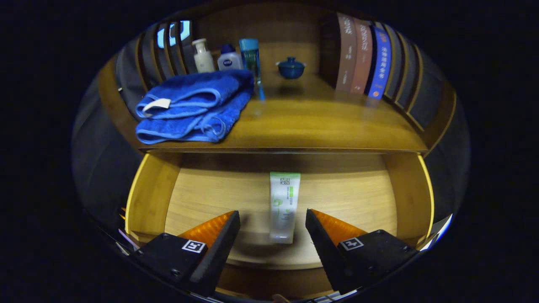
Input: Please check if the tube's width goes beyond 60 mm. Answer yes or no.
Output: no
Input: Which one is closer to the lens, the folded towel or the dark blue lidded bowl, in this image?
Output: the folded towel
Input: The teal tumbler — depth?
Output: about 215 mm
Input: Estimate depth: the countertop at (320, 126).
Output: about 170 mm
